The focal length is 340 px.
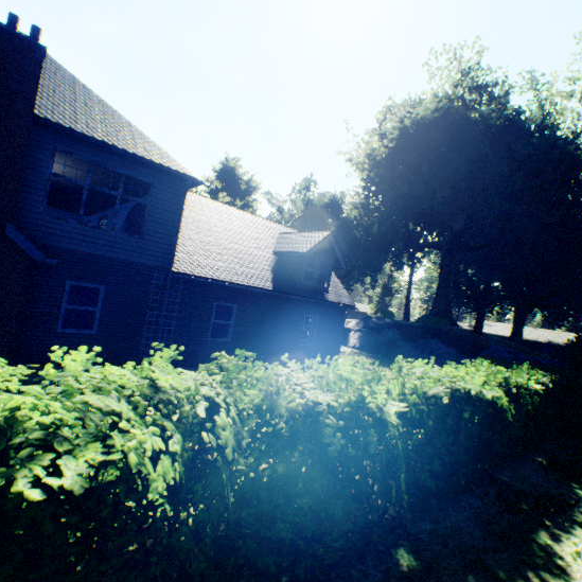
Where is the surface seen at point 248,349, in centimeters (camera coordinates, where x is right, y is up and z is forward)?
(-185, -259, 1511)

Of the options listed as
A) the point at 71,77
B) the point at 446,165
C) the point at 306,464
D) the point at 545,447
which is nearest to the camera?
the point at 306,464

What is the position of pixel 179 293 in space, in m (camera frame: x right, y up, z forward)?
(-4.14, -0.09, 12.87)

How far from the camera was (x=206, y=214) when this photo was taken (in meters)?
17.1

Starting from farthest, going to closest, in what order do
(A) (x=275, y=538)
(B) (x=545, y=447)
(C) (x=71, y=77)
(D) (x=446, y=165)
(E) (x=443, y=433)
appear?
(D) (x=446, y=165)
(C) (x=71, y=77)
(B) (x=545, y=447)
(E) (x=443, y=433)
(A) (x=275, y=538)

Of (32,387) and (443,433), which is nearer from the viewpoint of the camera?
(32,387)

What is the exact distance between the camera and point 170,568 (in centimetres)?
314

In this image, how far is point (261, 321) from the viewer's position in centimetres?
1541

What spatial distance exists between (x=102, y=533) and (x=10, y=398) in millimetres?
1295

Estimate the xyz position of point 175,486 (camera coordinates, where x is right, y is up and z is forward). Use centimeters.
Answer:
(-94, -160, 280)

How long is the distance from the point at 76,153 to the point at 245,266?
7.30 m

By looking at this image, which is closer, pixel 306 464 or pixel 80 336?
pixel 306 464

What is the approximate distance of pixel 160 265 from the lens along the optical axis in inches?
487

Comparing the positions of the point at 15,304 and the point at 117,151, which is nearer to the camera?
the point at 15,304

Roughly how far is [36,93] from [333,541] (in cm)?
1227

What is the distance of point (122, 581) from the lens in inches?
105

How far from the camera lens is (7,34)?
890 centimetres

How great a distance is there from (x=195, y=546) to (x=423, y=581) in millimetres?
3157

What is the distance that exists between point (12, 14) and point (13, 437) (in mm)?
11850

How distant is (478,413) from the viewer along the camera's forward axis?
6.60 metres

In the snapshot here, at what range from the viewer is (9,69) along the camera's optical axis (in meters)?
8.97

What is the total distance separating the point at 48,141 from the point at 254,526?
1148cm

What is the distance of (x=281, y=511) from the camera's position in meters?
4.02
